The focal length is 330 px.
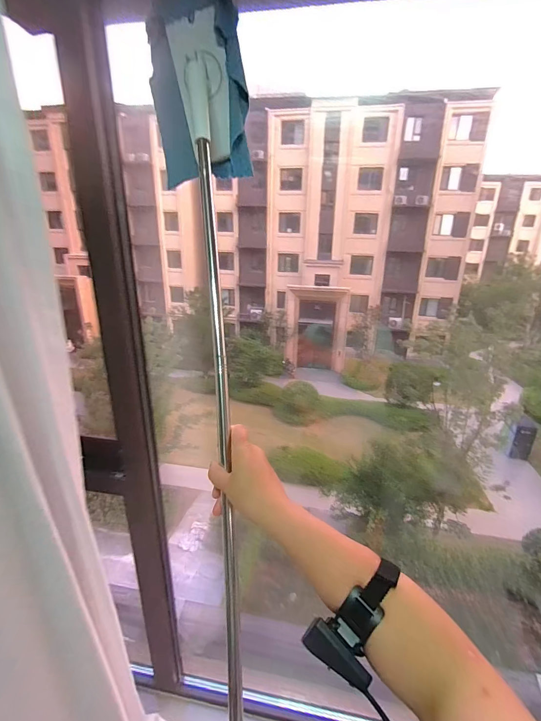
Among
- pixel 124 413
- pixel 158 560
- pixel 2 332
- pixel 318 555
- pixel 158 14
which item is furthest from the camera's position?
pixel 158 560

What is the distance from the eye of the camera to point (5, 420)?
557 millimetres

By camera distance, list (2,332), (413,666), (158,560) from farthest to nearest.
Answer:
(158,560) → (2,332) → (413,666)

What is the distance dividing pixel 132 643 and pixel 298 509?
4.304ft

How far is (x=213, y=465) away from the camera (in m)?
0.444

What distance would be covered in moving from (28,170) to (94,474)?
2.792ft

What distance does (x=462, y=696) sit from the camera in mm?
247

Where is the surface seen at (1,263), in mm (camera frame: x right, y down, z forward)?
(-406, -141, 533)

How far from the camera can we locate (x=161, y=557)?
37.73 inches

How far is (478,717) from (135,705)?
1026 mm

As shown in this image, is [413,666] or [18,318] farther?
[18,318]

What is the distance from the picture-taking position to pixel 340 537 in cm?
36.3

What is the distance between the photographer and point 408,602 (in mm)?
298

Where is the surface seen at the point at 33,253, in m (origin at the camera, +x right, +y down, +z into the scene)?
(-0.385, -0.169, 0.573)

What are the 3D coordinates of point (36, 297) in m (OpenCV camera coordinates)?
(-0.390, -0.100, 0.583)

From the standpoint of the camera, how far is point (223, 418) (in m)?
0.462

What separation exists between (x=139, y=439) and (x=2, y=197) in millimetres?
557

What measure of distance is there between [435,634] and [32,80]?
0.881 metres

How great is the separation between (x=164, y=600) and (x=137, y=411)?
2.144 ft

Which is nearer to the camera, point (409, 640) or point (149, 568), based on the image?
point (409, 640)

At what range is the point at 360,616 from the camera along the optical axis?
30.3 centimetres

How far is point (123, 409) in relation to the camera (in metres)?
0.848
